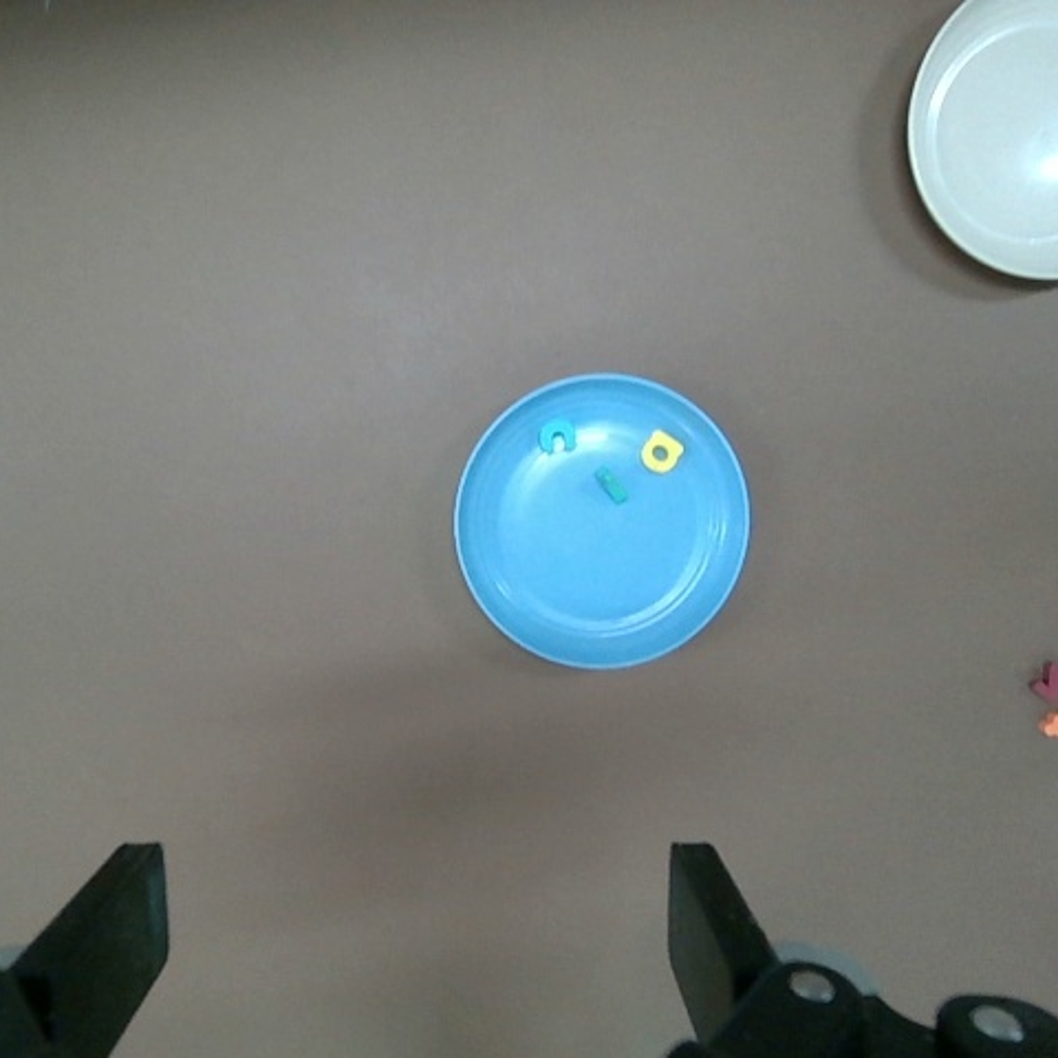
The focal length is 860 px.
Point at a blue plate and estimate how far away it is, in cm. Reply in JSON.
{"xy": [602, 527], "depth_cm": 58.8}
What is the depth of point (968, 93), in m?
0.557
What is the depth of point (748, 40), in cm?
55.8
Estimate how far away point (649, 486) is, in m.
0.584
